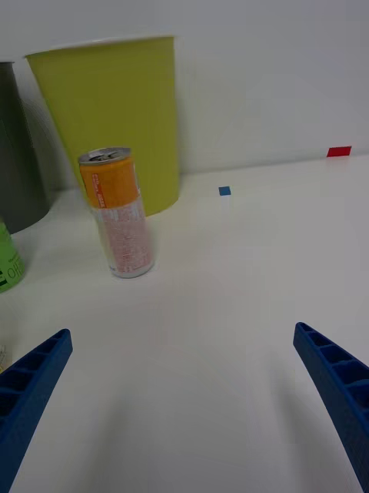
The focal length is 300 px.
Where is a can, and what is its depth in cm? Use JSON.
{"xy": [116, 214], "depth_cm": 29.4}
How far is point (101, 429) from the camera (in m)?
0.20
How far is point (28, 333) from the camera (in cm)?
28.6
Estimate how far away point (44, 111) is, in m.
0.53
